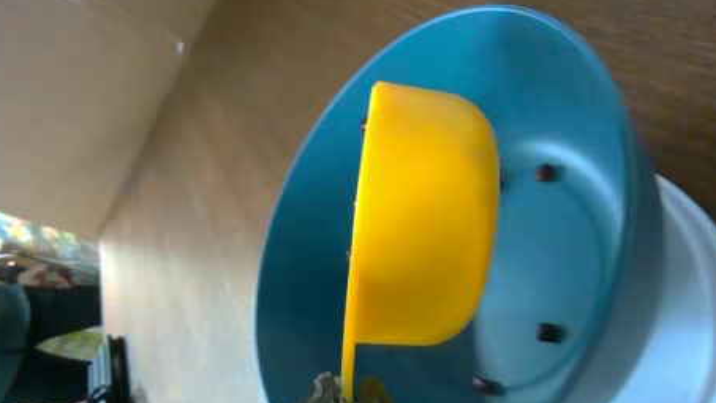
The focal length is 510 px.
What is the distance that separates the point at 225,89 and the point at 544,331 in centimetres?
57.7

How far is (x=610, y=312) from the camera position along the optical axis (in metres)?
0.110

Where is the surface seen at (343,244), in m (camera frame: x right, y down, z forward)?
(-0.007, 0.021, 0.255)

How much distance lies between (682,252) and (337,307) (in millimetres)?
142

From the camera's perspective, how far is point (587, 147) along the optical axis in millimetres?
185

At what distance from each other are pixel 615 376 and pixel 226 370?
1.201 ft

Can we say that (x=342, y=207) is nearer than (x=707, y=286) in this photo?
No

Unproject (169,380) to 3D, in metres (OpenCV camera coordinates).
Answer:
(-0.191, 0.182, 0.515)

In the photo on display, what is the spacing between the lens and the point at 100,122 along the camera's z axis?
2.883 ft

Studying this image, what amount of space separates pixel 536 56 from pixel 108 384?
1.969 ft

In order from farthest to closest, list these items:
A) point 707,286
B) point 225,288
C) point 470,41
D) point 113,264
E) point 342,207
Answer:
1. point 113,264
2. point 225,288
3. point 342,207
4. point 470,41
5. point 707,286

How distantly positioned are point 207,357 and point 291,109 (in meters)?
0.247

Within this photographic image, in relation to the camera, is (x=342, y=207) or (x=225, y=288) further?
(x=225, y=288)

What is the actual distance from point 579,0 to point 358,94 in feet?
0.466

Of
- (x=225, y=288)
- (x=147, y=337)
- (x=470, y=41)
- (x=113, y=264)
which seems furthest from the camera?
(x=113, y=264)

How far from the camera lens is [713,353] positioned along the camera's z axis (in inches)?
5.96

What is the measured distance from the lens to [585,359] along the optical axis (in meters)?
0.110

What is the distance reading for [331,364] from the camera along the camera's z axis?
0.726ft

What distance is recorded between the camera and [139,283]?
26.98 inches

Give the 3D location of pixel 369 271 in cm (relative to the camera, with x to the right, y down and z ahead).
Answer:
(0.2, 1.4, 10.2)

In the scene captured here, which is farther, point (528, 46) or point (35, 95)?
point (35, 95)

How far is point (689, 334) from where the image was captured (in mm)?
154

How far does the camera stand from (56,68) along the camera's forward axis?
81.3 centimetres
